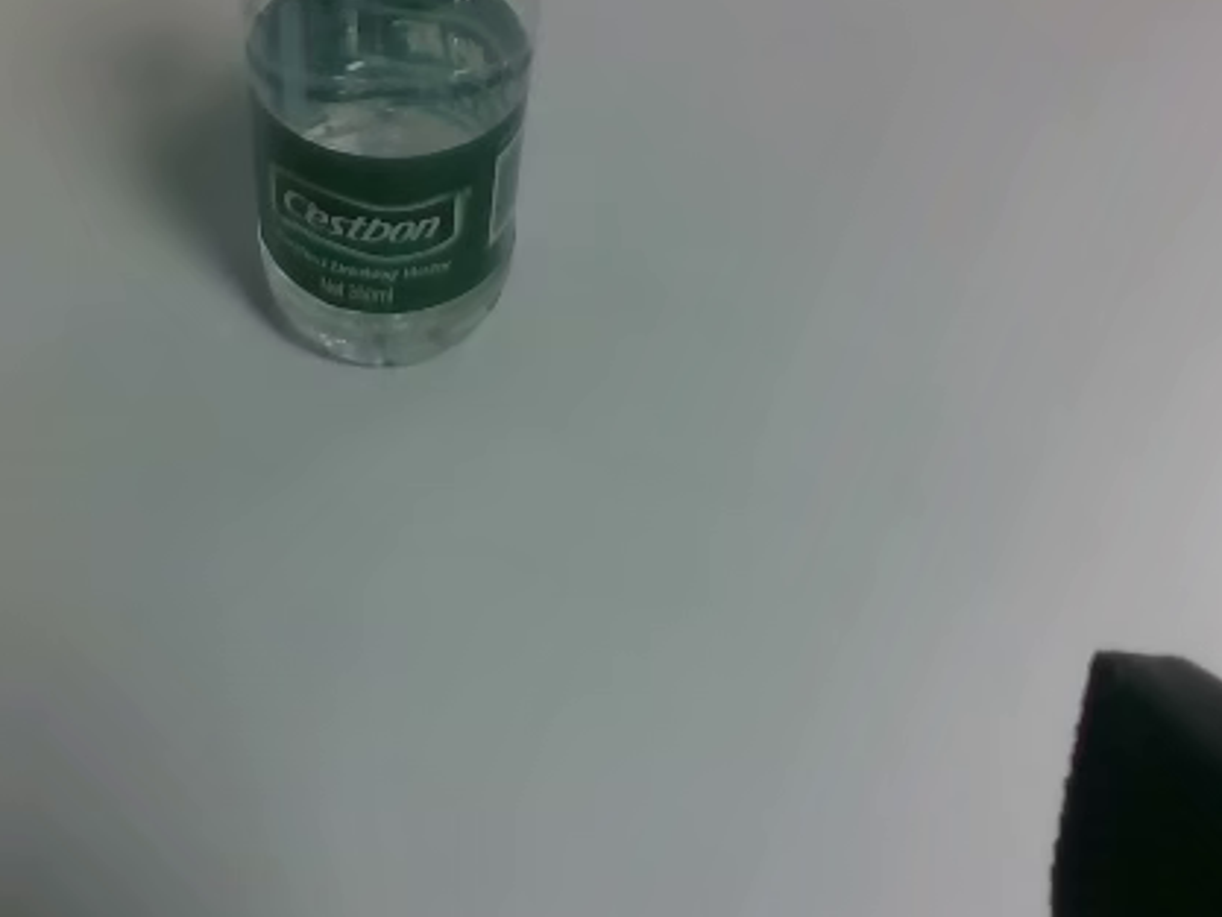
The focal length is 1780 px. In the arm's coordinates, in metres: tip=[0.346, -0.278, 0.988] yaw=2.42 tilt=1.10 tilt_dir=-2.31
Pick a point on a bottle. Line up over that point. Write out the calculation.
Bottle: pixel (388, 130)
Going straight down, the gripper lands: below the image
Error right in the image ≈ 0.005 m
Error up in the image ≈ 0.212 m
Image right, in the arm's axes = (cos(yaw), sin(yaw)) = (cos(2.42), sin(2.42)) = (-0.751, 0.661)
Image up, in the arm's axes = (-sin(yaw), cos(yaw)) = (-0.661, -0.751)
Move = error right · image right + error up · image up = 0.005 · (-0.751, 0.661) + 0.212 · (-0.661, -0.751) = (-0.144, -0.156) m
Target = tip + move = (0.346, -0.278) + (-0.144, -0.156) = (0.202, -0.434) m
Distance to move = √((-0.144)² + (-0.156)²) = 0.212 m
Already lined up (within 0.02 m)? 0.212 ≥ 0.02, so no
